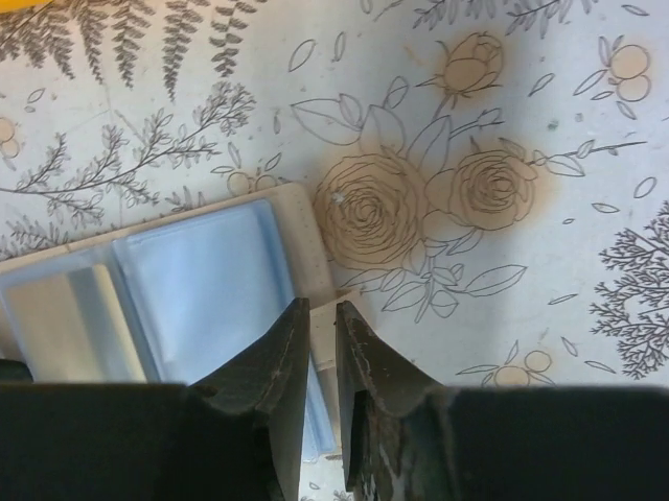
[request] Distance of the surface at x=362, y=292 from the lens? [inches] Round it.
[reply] 6 inches
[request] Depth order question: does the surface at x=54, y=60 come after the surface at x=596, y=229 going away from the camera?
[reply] yes
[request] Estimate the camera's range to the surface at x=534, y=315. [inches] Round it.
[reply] 6 inches
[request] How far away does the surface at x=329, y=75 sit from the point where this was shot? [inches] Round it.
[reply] 6 inches
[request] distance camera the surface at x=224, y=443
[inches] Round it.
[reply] 2 inches
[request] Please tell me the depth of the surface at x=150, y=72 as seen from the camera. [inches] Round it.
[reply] 6 inches
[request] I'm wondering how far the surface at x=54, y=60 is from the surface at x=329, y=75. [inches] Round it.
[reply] 4 inches
